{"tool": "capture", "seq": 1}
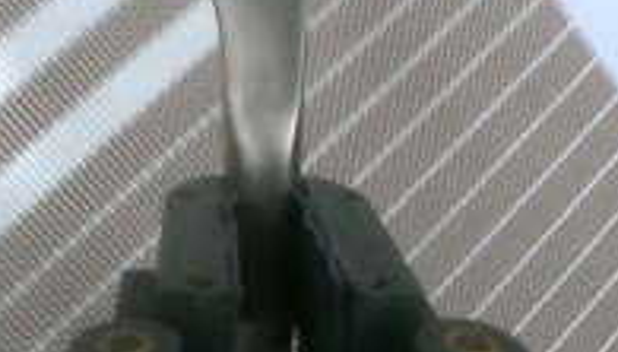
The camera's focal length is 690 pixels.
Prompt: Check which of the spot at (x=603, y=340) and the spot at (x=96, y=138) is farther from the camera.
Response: spot at (x=603, y=340)

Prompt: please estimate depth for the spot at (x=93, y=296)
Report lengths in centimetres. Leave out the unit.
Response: 15.9

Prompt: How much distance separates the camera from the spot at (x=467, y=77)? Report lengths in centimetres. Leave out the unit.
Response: 20.4

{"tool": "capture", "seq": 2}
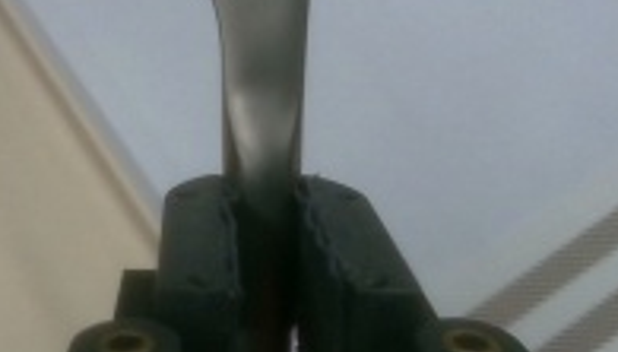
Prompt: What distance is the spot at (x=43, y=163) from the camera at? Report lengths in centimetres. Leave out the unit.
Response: 26.7

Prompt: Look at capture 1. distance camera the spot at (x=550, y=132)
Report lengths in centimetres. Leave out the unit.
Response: 21.5

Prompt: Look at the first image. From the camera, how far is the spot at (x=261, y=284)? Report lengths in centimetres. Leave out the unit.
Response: 9.3

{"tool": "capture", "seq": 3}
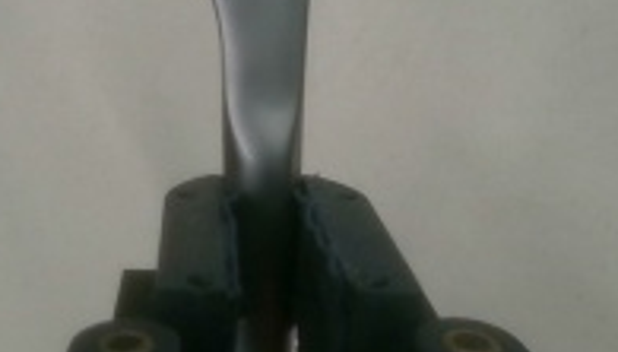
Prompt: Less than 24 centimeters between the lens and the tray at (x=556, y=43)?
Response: Yes

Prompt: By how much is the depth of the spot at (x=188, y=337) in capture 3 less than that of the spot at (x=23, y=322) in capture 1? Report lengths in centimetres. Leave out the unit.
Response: 8.0

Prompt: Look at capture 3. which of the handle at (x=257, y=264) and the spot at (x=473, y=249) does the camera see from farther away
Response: spot at (x=473, y=249)

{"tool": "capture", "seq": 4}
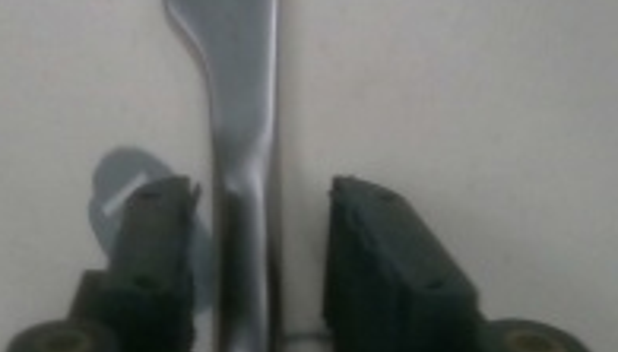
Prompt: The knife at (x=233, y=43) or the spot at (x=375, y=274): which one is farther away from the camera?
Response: knife at (x=233, y=43)

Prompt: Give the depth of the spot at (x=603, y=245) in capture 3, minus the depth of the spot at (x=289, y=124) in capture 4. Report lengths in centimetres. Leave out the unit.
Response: 3.9

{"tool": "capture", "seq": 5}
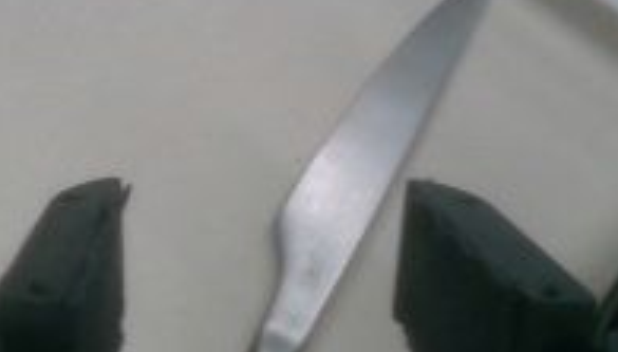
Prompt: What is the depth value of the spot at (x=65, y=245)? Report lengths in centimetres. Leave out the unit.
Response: 7.9

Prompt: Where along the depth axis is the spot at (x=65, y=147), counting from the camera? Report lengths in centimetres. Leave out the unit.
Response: 18.3

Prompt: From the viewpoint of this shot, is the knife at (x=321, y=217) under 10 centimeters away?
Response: No

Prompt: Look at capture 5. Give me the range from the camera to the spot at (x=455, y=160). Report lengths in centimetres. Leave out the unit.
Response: 18.5

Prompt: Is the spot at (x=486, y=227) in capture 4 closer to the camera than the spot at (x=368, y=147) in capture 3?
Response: Yes

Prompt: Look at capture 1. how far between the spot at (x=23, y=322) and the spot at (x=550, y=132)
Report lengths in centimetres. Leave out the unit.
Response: 15.7

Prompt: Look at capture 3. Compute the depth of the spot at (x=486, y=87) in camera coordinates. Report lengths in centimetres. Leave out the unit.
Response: 17.5

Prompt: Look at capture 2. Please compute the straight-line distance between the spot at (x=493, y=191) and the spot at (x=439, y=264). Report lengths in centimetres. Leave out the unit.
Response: 3.9

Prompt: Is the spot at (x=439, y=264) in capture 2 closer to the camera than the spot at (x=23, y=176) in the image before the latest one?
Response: No

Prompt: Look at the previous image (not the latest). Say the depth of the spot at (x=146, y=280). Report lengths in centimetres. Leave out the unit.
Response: 7.3

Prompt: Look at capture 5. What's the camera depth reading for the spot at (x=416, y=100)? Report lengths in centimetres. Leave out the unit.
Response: 18.9

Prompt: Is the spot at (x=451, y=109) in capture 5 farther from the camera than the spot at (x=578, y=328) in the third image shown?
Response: Yes

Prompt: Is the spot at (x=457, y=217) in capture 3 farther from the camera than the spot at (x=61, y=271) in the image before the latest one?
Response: Yes

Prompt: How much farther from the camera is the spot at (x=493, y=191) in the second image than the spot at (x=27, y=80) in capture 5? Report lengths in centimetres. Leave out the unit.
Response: 9.3

